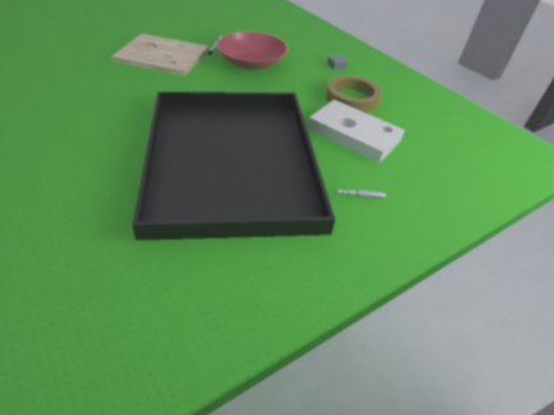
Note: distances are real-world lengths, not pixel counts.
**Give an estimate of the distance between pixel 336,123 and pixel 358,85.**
170 mm.

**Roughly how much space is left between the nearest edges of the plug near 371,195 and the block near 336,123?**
78 mm.

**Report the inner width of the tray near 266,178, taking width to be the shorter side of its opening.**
236 mm.

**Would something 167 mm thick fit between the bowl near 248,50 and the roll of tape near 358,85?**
No.

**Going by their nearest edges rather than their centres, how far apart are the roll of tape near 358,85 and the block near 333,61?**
68 mm.

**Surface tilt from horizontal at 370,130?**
0 deg.

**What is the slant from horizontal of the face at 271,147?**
0 deg.

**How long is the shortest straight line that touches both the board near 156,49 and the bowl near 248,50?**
41 mm.

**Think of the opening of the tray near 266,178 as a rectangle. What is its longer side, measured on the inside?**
301 mm.

